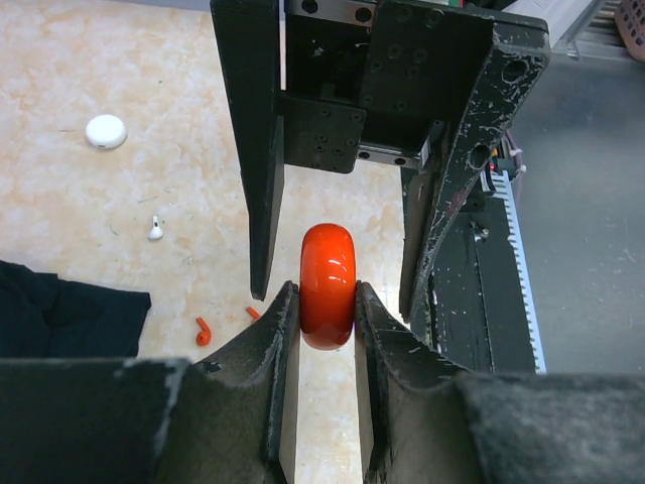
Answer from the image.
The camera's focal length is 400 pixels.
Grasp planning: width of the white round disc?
5.0 centimetres

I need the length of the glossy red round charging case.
4.6 centimetres

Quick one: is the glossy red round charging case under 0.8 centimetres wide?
Nope

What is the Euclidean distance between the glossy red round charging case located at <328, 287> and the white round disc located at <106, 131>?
50.4 centimetres

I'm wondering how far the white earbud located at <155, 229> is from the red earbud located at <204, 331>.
14.0 centimetres

